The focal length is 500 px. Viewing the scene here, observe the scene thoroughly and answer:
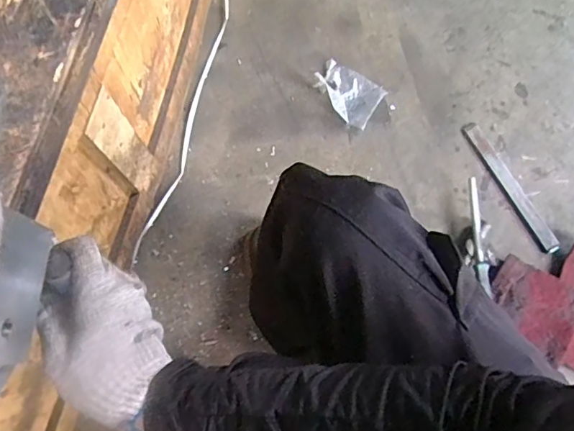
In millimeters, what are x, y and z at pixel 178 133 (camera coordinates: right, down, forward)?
(-191, -145, 882)

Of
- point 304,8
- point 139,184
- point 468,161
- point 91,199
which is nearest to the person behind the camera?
point 91,199

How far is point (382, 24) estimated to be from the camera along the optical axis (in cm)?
95.2

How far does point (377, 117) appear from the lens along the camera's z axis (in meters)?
0.895

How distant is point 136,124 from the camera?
0.750m

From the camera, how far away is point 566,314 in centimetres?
76.0

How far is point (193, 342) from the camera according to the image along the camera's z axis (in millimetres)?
794

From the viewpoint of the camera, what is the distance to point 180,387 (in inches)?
13.35

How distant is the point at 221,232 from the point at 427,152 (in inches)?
15.38

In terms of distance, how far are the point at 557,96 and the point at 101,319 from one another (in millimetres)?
860

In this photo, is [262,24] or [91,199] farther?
[262,24]

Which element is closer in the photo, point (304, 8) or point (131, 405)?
point (131, 405)

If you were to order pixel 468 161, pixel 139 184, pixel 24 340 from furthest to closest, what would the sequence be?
pixel 468 161 → pixel 139 184 → pixel 24 340

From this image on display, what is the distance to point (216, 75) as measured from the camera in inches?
36.01

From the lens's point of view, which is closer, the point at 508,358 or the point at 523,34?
the point at 508,358

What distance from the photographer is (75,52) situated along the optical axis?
388mm

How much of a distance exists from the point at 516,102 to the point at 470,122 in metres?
0.100

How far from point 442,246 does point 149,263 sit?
0.563 m

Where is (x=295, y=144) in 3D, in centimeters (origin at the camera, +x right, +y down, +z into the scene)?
(1.5, -12.7, 88.6)

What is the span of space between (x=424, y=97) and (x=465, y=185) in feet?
0.617

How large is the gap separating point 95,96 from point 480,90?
0.668 meters

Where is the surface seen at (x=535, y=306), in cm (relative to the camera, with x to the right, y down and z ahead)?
(38.9, 14.2, 77.2)

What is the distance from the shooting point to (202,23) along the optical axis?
91.8cm
